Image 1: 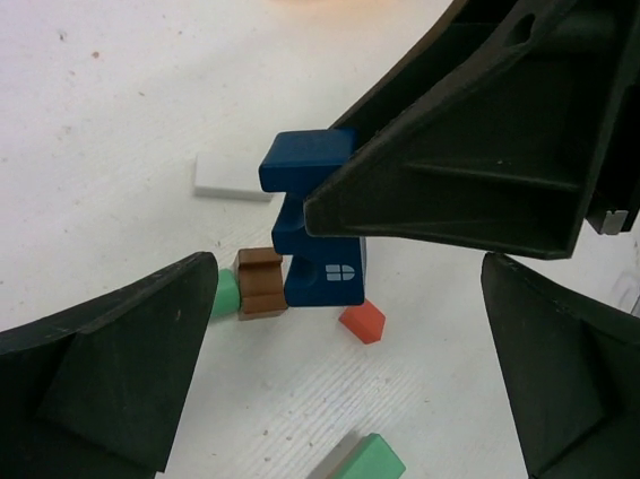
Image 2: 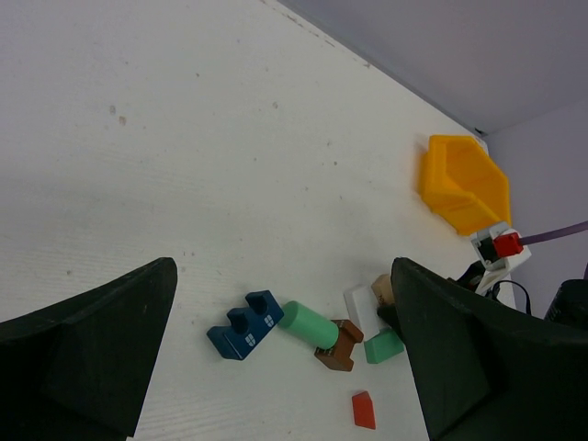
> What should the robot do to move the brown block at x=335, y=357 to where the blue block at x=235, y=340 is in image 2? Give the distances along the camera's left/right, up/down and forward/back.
left by 8.8 centimeters, up by 4.0 centimeters, back by 6.9 centimeters
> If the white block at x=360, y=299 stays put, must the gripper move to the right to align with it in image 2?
yes
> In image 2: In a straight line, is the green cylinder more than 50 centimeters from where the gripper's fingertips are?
no
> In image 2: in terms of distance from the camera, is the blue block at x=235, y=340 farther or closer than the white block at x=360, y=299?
closer
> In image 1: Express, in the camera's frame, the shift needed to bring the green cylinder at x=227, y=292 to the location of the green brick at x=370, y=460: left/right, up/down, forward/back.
right by 9.3 centimeters, down by 10.7 centimeters, back by 0.7 centimeters
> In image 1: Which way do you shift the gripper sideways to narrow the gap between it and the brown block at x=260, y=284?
left
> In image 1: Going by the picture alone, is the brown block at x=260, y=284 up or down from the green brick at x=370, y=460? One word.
up
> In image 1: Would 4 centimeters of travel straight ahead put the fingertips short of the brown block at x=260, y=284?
yes
